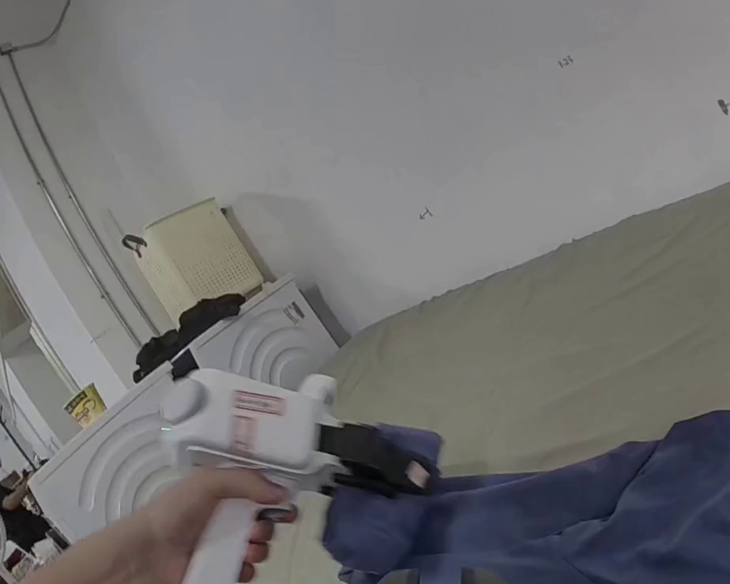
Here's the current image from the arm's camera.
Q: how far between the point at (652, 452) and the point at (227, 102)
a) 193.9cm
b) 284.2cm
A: a) 193.9cm
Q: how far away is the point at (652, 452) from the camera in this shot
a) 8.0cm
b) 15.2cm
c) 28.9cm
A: c) 28.9cm
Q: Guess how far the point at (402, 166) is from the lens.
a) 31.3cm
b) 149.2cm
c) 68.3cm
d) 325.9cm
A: b) 149.2cm
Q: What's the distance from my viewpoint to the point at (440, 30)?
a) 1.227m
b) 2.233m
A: a) 1.227m
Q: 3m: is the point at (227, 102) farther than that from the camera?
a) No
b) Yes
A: a) No
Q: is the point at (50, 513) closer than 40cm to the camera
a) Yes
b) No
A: b) No
